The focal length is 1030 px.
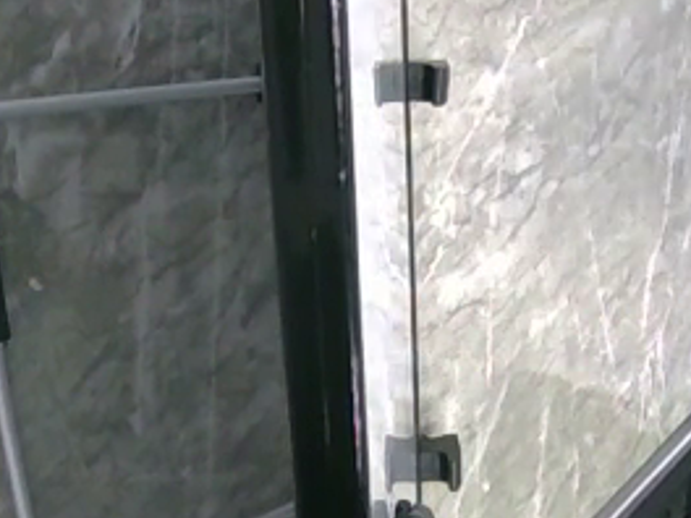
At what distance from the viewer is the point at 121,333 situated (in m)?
0.319

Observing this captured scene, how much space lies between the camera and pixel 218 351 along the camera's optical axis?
346 millimetres

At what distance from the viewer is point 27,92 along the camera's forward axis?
291 mm

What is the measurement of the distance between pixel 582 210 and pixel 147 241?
248 millimetres

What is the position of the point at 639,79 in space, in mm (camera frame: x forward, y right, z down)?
(522, 148, -89)

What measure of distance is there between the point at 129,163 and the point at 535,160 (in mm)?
211

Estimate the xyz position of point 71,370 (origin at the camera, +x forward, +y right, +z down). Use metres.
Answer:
(0.308, -0.081, 0.033)

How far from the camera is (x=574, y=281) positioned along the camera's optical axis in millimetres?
500

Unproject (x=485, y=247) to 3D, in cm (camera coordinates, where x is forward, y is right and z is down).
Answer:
(44.6, 6.1, -0.5)

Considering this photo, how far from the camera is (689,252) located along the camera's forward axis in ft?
1.916

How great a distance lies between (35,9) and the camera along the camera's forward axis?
29.1cm

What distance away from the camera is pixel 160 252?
326mm

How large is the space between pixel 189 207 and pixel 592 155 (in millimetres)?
238

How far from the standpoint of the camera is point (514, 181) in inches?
17.89

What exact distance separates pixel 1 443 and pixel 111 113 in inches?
3.93

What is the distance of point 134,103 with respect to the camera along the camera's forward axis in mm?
315

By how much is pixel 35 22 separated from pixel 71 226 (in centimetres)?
5.5
